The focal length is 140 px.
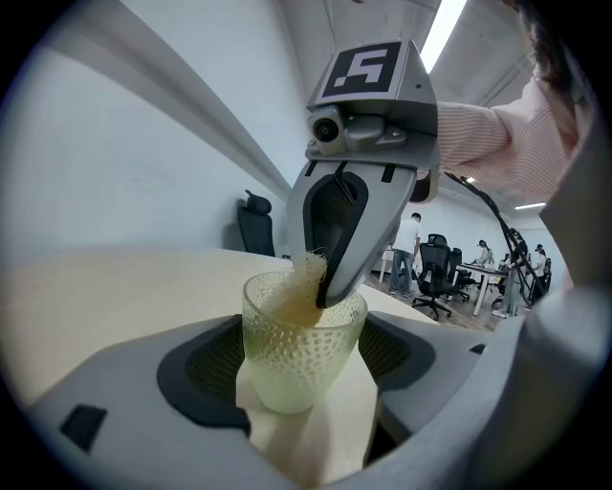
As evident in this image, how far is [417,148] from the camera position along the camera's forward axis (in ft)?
0.270

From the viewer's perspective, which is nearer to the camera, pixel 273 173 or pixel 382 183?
pixel 382 183

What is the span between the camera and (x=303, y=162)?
224.3cm

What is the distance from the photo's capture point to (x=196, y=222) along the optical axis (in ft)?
2.313

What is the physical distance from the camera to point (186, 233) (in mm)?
652

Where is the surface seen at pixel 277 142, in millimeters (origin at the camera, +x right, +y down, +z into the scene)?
(-239, -943, 1179)

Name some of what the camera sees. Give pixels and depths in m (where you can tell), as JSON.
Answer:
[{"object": "soft sponge", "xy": [296, 291]}, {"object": "dimpled cup", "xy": [296, 334], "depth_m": 0.053}]

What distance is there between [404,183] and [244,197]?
1222 mm

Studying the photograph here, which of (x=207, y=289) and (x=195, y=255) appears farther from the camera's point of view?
(x=195, y=255)

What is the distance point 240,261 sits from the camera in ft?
1.595

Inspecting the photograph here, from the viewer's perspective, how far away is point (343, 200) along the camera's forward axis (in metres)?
0.130

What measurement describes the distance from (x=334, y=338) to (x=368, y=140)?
0.138 m

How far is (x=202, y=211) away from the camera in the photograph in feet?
2.403

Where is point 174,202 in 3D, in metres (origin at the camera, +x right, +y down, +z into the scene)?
(-0.611, -0.193, 0.539)

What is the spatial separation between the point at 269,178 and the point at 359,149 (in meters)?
1.552

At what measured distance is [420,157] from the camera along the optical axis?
0.264 ft

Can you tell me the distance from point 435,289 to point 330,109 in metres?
2.347

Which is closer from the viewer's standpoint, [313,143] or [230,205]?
[313,143]
